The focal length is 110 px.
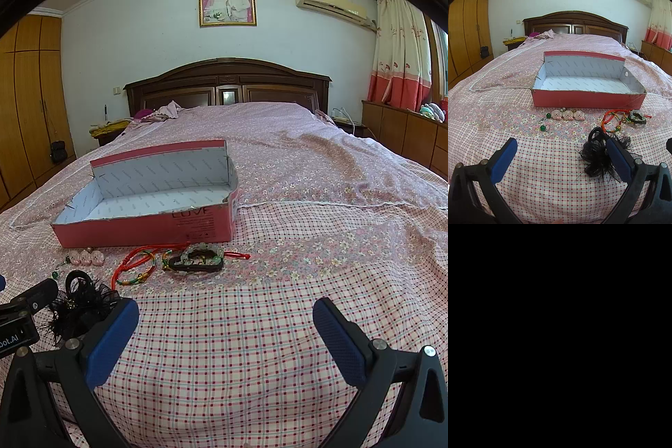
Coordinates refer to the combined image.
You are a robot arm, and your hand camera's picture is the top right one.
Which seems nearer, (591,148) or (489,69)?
(591,148)

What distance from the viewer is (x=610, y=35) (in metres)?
1.44

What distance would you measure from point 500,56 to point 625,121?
0.91m

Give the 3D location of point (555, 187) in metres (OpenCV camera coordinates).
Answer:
(-0.006, 0.101, 0.116)

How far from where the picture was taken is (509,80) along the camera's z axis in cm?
33.4

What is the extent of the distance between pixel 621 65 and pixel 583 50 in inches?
18.27

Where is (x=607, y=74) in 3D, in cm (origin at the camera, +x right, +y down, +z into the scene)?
(16.5, -13.1, 32.7)

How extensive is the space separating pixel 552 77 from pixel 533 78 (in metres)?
0.07

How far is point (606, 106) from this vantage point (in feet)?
0.72

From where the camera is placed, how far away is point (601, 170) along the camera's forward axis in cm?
11.4

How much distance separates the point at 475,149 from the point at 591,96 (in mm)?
250

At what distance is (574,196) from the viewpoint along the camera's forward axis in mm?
104

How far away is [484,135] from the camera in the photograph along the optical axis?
167mm

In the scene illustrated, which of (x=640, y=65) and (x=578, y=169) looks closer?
(x=578, y=169)

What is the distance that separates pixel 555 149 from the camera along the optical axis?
0.516ft

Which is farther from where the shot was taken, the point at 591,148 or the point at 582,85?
the point at 582,85

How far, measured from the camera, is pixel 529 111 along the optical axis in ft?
0.73

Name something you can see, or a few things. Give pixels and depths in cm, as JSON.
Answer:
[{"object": "black feathered hairpiece", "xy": [594, 155], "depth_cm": 12.4}]
